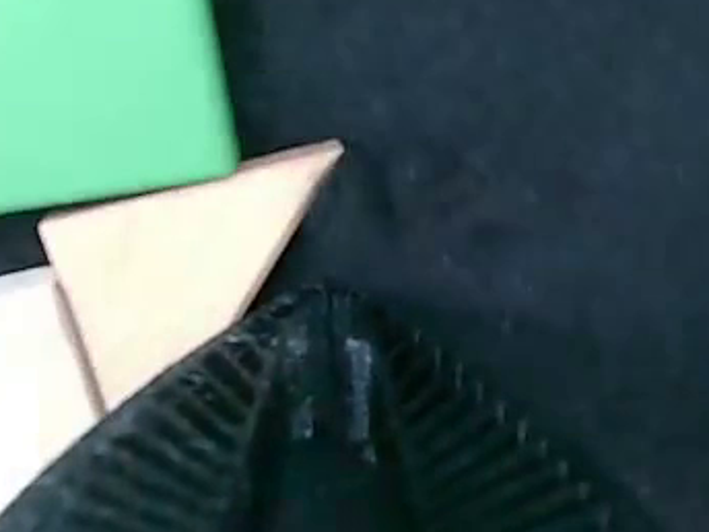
Is it more than 3 inches from the camera to the pale wood triangle at (186, 248)? Answer yes or no. Yes
Find the depth of the green square at (34, 25). Answer in inches. 4.5
Measure the straight-line distance from the surface at (349, 396) to the pale wood triangle at (186, 248). Answer in inches. 1.2
Camera distance of the surface at (489, 52) in inches? 5.0
